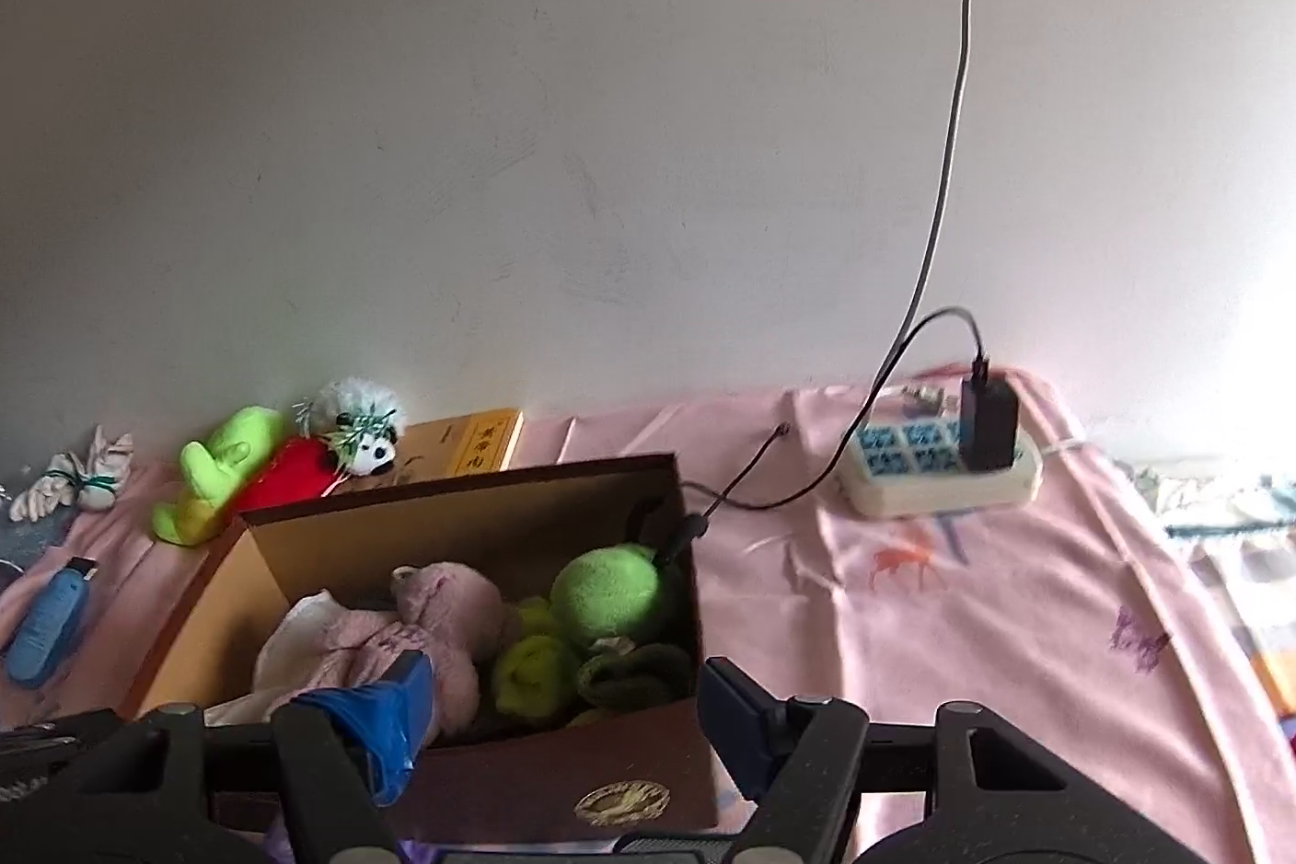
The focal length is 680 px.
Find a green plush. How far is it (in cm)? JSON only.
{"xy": [610, 590], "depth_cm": 32.2}
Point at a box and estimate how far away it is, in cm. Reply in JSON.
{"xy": [610, 777], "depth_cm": 28.0}
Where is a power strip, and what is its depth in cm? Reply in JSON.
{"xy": [896, 469], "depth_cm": 48.7}
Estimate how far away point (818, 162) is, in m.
0.551
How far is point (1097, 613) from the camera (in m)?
0.357
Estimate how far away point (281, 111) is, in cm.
55.5
